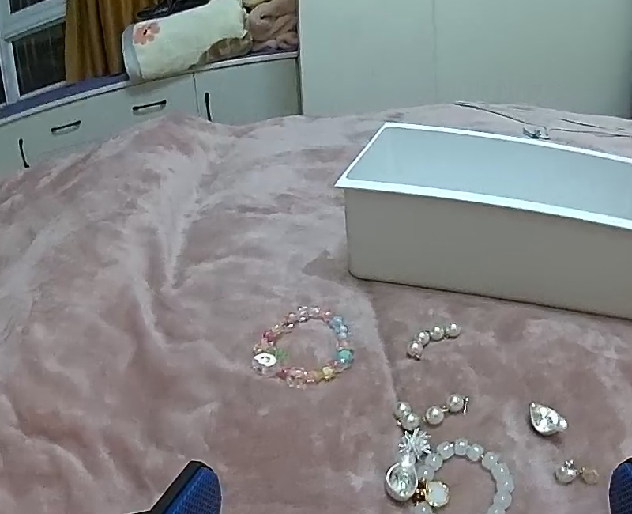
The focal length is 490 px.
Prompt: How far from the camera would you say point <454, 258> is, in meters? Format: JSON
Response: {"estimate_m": 0.398}

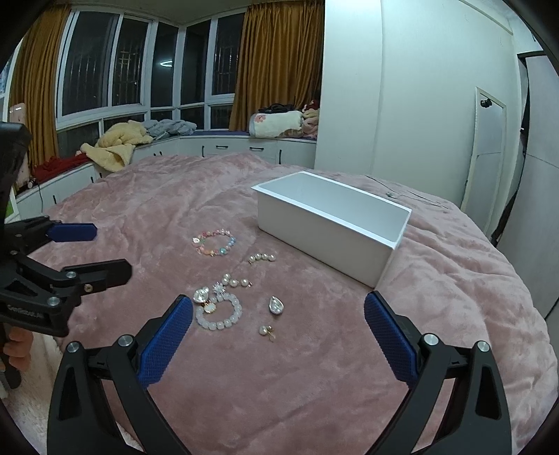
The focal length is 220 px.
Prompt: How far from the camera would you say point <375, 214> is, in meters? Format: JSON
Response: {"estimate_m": 0.437}

